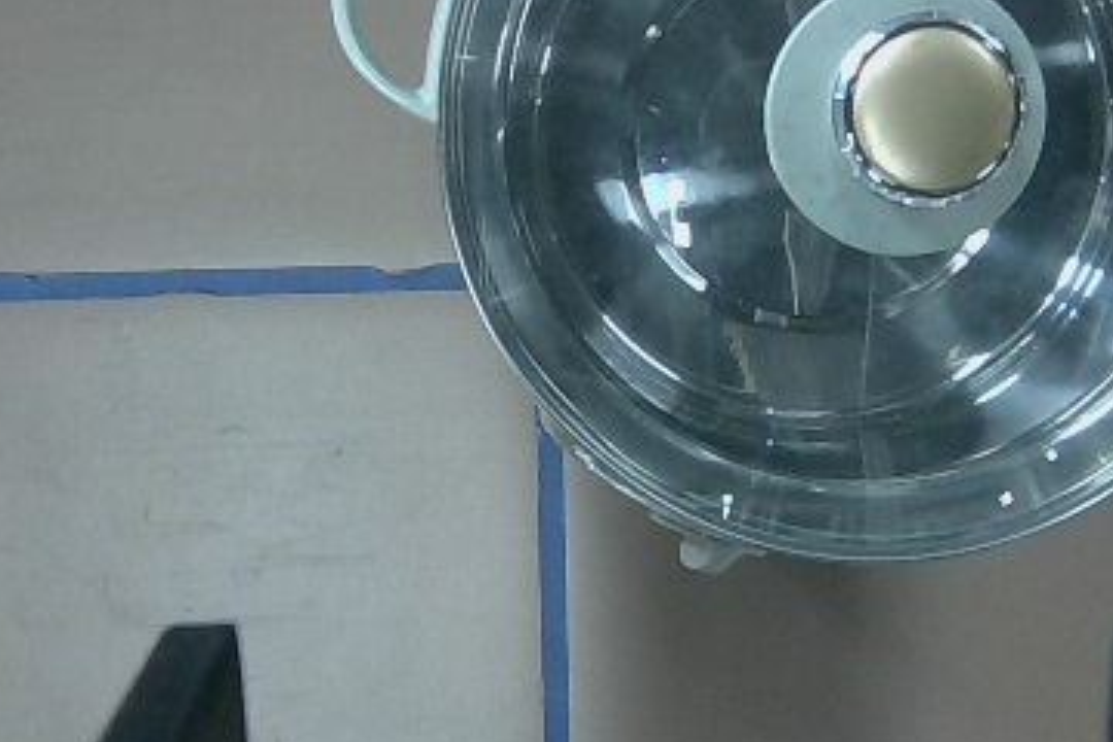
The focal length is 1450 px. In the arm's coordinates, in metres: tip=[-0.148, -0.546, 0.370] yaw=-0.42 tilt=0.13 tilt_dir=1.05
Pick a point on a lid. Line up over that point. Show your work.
Lid: at (638, 193)
Where the gripper would land: (619, 379)
Gap right in the picture ≈ 0.007 m
Gap up in the picture ≈ 0.053 m
Picture right, in the arm's axes = (cos(yaw), sin(yaw)) = (cos(-0.42), sin(-0.42)) = (0.913, -0.408)
Picture up, in the arm's axes = (-sin(yaw), cos(yaw)) = (0.408, 0.913)
Move = gap right × picture right + gap up × picture up = 0.007 × (0.913, -0.408) + 0.053 × (0.408, 0.913) = (0.028, 0.046) m
New position = tip + move = (-0.148, -0.546) + (0.028, 0.046) = (-0.120, -0.500) m
Length of the move = √(0.028² + 0.046²) = 0.054 m
Lined up already (within 0.02 m)? 0.054 ≥ 0.02, so no
